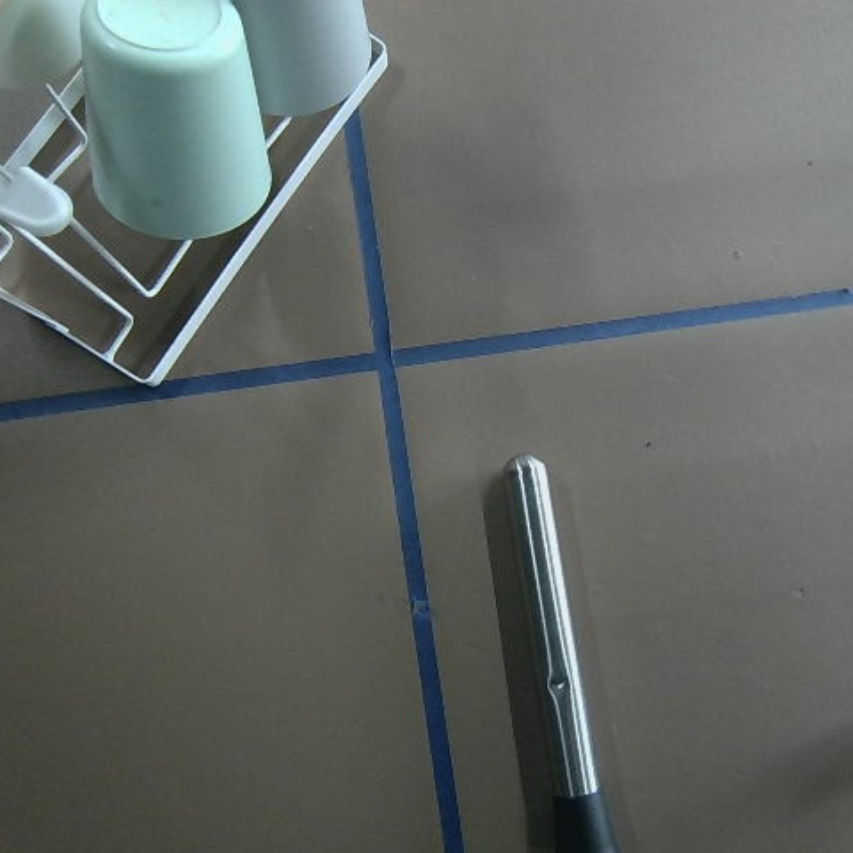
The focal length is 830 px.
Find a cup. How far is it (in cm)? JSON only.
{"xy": [176, 143], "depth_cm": 32.0}
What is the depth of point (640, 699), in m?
0.437
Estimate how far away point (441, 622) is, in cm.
43.4
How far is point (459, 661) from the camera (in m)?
0.433
